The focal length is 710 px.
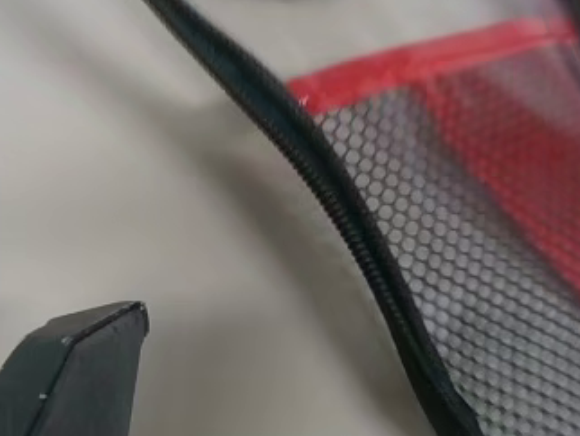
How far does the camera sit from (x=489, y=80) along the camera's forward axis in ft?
0.665

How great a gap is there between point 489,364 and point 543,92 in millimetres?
92

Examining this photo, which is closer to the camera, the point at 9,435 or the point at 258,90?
the point at 9,435

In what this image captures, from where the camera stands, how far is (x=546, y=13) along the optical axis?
0.773ft

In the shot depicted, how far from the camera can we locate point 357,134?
0.578ft

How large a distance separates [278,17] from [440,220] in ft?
0.255

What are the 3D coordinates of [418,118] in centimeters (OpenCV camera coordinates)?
(3.4, -2.6, 18.7)

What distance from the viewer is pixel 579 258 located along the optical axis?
0.183 metres

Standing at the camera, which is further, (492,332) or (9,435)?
(492,332)

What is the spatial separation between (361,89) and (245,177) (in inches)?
1.47

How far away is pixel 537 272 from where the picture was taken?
0.177 metres

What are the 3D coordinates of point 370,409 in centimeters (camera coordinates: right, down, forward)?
(1.7, 4.1, 14.9)

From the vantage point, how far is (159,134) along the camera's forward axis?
17.7cm

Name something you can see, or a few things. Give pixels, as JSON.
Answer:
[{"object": "black mesh pocket", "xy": [510, 227]}]

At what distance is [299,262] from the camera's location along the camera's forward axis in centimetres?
16.9

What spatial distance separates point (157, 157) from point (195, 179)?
10 mm

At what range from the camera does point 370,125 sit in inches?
7.06
